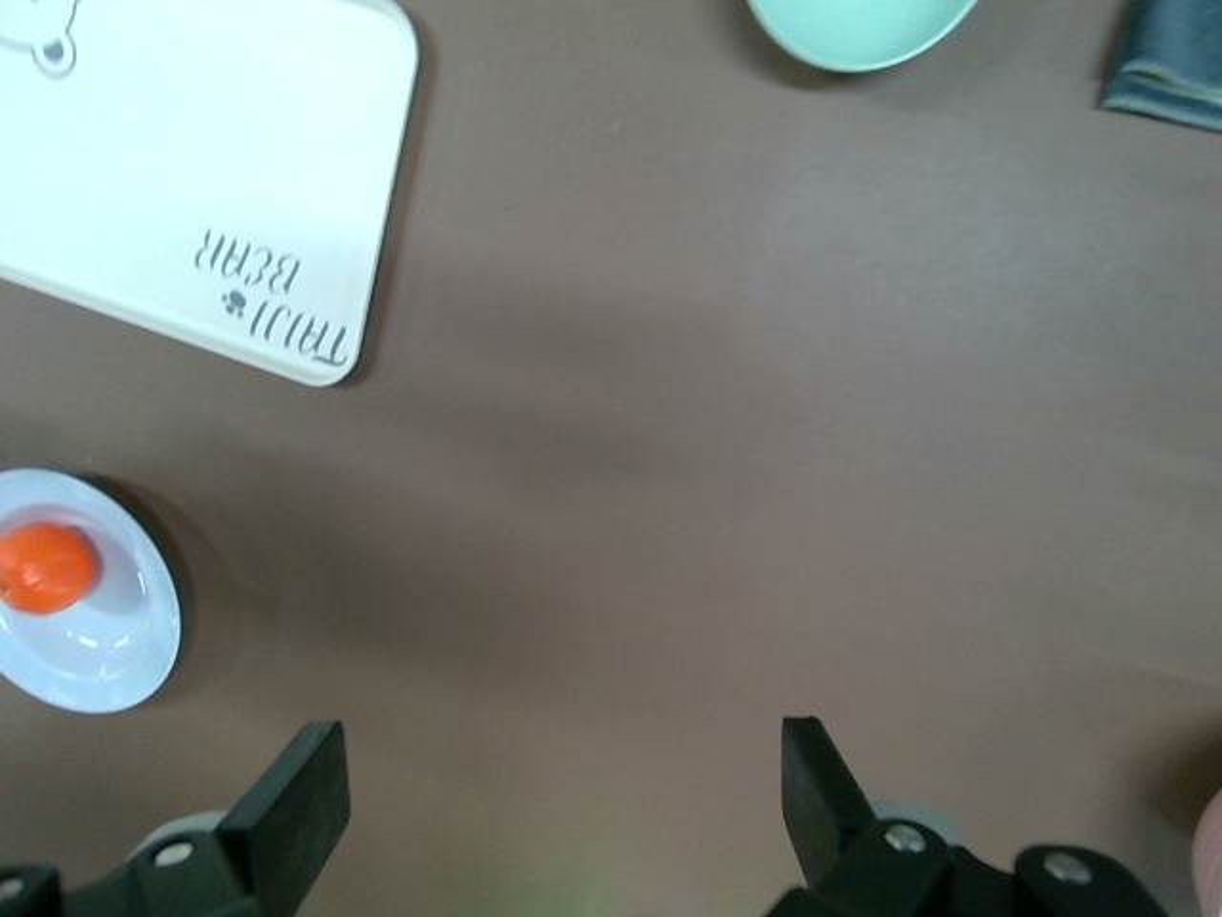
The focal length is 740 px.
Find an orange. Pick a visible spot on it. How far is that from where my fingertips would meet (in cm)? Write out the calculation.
Where the fingertips would meet: at (566, 730), depth ~ 16.4 cm
Orange: at (48, 562), depth ~ 58.3 cm
Ahead = object depth - fingertip depth = 58.3 - 16.4 = 41.9 cm
Right of the fingertips ~ -44.1 cm
Down from the fingertips ~ 2.1 cm
Straight-line distance = sqrt(ahead**2 + right**2 + down**2) = sqrt(41.9**2 + (-44.1)**2 + 2.1**2) = 60.9 cm
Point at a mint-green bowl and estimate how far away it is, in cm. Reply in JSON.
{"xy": [850, 37], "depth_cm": 42.9}
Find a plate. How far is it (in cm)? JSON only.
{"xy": [96, 658], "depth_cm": 64.3}
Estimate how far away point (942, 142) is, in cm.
44.9
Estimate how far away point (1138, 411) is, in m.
0.468
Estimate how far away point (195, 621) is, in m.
0.641
